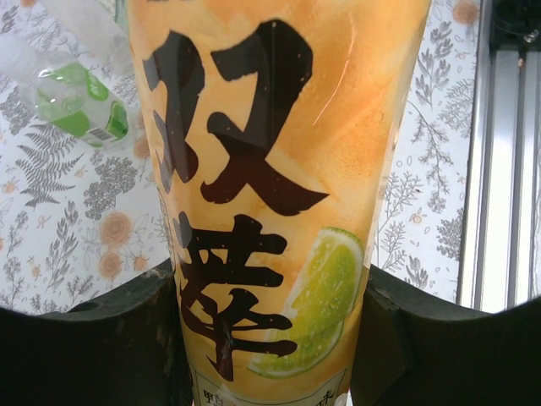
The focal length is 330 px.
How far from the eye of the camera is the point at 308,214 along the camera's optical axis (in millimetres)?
62

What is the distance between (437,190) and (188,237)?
339 millimetres

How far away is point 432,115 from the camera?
1.193ft

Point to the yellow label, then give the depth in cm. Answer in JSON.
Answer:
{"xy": [270, 169], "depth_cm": 5.7}

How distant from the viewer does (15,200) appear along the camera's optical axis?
1.389ft

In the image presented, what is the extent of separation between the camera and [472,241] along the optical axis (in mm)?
331

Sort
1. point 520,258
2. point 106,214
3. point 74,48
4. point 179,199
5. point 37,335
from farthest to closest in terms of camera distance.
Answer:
point 74,48 → point 106,214 → point 520,258 → point 179,199 → point 37,335

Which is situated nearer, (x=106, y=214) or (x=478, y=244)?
(x=478, y=244)

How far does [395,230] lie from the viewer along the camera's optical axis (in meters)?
0.34

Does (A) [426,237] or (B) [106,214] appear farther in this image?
(B) [106,214]

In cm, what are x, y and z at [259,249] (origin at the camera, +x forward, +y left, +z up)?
(6.5, 0.1, -0.9)

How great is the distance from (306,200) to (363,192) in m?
0.01

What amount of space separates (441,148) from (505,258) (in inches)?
4.98

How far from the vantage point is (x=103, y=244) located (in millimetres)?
391

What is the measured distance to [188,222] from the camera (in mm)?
68

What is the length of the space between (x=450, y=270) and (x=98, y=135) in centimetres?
39.8

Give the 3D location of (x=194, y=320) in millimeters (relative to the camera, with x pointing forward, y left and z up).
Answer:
(84, 18, -30)

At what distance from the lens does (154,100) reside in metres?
0.06
